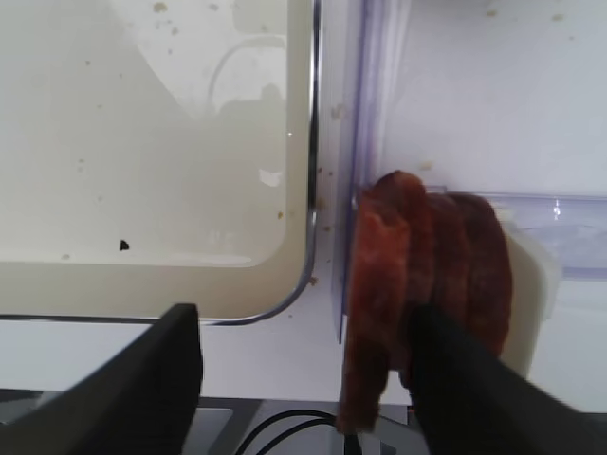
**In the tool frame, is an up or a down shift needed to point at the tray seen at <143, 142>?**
Go up.

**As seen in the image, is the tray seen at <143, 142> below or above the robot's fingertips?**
In the image, the tray seen at <143, 142> is above the robot's fingertips.

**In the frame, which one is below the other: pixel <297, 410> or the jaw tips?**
In the frame, pixel <297, 410> is below the jaw tips.

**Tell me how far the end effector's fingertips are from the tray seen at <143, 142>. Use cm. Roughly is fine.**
It measures 10cm.

